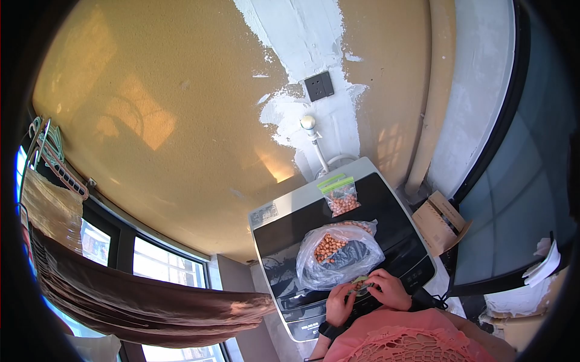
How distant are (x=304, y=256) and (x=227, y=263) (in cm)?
103.4

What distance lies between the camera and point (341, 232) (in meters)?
0.500

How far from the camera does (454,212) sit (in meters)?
0.878

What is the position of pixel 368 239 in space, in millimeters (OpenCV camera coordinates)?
(194, 177, 482)

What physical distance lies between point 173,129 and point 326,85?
521 millimetres

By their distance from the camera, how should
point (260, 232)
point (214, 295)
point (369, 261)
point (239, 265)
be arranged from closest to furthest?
point (214, 295) < point (369, 261) < point (260, 232) < point (239, 265)

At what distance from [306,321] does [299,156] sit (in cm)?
62.9

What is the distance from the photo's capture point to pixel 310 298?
597 millimetres

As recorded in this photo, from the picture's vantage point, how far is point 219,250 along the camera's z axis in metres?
1.146

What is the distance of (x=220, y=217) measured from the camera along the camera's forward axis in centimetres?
88.9

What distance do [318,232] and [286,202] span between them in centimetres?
21.4

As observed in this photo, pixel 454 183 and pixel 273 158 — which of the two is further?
pixel 454 183

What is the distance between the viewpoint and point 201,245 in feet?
3.353

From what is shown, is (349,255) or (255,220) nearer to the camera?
(349,255)

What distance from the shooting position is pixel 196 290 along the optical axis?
1.006 feet

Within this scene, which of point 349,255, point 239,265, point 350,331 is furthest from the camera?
point 239,265

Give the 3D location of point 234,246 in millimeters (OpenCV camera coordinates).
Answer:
(-463, 489, 1179)

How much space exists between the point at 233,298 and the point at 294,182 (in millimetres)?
584

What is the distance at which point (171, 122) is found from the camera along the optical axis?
0.455 m

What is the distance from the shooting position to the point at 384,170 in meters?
1.119

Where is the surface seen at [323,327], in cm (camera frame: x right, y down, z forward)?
(5.9, 37.5, 34.7)

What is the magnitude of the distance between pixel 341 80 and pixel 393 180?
97.1cm
